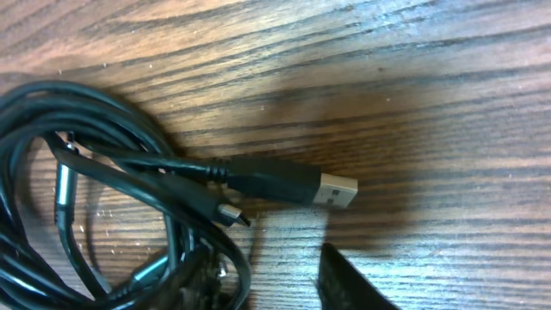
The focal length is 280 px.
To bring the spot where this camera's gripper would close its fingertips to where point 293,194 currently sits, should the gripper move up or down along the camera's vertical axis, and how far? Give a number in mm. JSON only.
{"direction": "up", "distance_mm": 21}

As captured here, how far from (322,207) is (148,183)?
0.062m

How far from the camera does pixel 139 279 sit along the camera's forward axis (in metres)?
0.125

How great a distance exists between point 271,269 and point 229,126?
6.0 cm

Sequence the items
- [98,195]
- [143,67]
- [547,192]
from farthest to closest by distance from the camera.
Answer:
[98,195], [143,67], [547,192]

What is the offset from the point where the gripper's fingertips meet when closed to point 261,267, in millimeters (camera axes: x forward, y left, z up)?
(19, 5, -11)

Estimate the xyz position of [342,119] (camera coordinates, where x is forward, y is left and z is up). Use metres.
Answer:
(0.092, -0.023, 0.011)

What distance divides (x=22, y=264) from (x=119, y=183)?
85mm

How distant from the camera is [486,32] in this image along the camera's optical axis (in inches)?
3.00

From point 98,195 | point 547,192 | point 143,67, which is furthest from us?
point 98,195

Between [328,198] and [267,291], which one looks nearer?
[328,198]

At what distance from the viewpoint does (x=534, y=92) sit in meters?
0.076

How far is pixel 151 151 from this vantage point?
0.105 m

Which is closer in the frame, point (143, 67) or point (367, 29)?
point (367, 29)

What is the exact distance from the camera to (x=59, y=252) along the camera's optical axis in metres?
0.146

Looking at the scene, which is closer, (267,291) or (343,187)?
(343,187)

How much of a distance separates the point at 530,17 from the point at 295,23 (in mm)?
63

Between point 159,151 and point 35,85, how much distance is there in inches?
2.42

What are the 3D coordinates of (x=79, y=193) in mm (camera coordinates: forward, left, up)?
(132, 92, -19)

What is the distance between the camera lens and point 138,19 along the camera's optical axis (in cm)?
10.3

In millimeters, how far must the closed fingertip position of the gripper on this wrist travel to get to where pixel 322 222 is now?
22

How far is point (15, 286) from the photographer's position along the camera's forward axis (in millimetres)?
131

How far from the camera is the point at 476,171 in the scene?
3.34 inches

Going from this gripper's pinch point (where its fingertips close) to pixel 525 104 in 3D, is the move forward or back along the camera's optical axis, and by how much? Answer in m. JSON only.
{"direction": "back", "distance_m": 0.017}

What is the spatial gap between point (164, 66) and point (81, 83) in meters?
0.042

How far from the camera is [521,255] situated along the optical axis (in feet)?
0.285

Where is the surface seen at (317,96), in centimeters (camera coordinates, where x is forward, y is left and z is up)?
(9.2, -1.5, 1.9)
